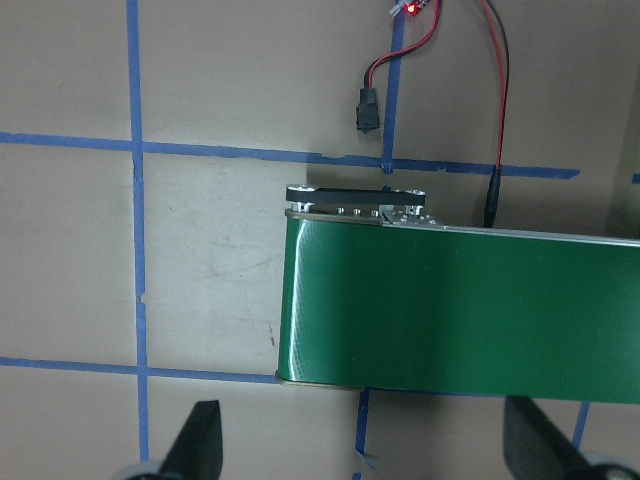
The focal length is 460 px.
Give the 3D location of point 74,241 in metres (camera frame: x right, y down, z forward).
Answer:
(-0.249, 0.000, 0.465)

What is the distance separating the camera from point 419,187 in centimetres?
44.8

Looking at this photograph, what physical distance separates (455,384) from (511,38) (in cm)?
31.4

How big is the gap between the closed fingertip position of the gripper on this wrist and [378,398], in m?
0.363

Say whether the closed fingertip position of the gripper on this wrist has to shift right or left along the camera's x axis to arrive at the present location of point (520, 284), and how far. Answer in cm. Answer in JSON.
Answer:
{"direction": "right", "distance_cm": 15.5}

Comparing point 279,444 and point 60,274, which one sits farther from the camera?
point 279,444

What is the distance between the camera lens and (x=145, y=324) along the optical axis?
0.485 m

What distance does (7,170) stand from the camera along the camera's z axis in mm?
448

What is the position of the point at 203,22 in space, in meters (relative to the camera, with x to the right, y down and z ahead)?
(-0.107, -0.197, 0.415)

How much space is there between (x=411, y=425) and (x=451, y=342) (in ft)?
0.512

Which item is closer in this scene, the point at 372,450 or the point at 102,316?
the point at 102,316

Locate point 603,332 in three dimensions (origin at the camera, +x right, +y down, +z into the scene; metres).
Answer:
(0.243, 0.079, 0.401)

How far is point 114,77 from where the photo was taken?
427mm

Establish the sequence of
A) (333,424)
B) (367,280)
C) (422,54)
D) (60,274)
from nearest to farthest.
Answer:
1. (367,280)
2. (422,54)
3. (60,274)
4. (333,424)

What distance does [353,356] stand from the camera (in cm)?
40.7

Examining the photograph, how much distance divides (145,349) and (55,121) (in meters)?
0.243

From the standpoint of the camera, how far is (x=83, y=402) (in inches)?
20.02

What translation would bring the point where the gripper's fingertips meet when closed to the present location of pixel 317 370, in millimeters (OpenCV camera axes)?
(-17, 56, 250)

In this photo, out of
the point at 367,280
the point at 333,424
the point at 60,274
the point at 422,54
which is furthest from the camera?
the point at 333,424

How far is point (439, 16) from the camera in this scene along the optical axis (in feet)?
1.352

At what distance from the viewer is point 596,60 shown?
0.420m

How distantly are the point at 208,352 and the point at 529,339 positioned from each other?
1.035 ft

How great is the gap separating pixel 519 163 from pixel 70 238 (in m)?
0.446

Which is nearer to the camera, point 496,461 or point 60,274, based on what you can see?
point 60,274

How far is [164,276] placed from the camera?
0.473 metres

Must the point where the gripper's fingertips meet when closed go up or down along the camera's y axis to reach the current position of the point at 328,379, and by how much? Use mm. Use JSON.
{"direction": "down", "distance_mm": 65}

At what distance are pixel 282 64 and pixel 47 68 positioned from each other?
0.711 ft
